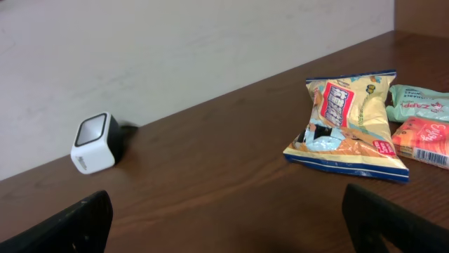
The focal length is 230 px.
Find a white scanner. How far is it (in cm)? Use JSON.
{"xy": [97, 143], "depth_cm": 46.1}
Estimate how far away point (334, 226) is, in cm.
23.4
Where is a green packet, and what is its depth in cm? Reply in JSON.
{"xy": [422, 103], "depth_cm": 29.7}
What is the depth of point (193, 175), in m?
0.370
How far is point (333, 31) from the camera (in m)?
0.565
